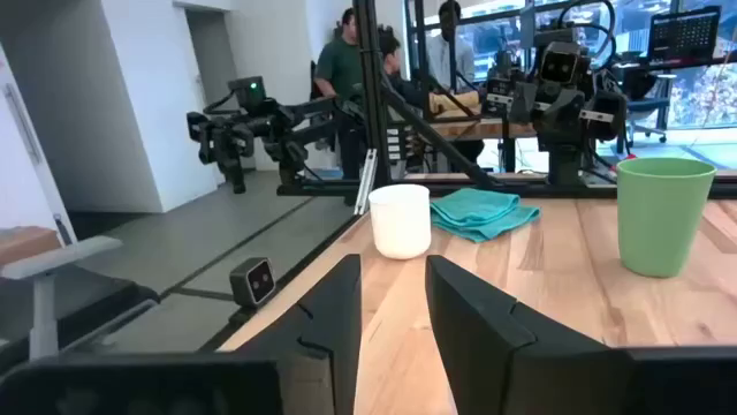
which direction does the green tumbler need to be dragged to reach the teal cloth at (477, 213), right or left? Answer: Left
With respect to the teal cloth at (477, 213), where is the green tumbler in depth from the camera: closer or farther? Answer: Closer
